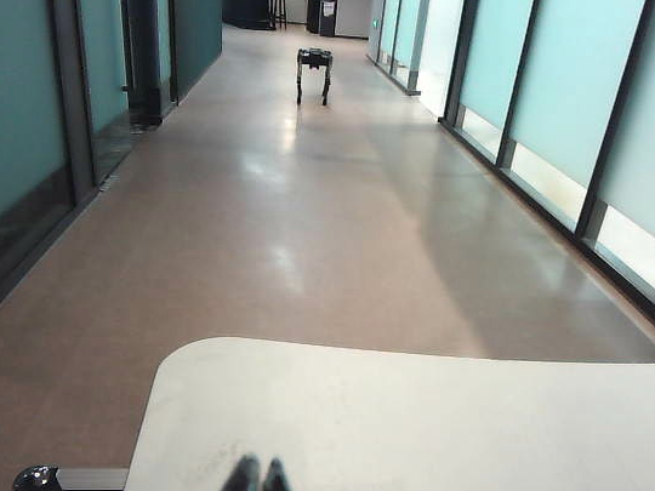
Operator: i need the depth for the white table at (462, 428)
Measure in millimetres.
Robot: About 357 mm.
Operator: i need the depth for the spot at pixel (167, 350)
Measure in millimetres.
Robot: About 1626 mm.
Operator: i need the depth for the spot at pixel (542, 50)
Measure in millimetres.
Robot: About 2984 mm.
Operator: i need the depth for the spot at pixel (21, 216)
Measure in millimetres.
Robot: About 1935 mm.
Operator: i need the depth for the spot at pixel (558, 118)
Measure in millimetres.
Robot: About 2803 mm.
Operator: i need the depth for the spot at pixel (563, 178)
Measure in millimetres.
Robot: About 2765 mm.
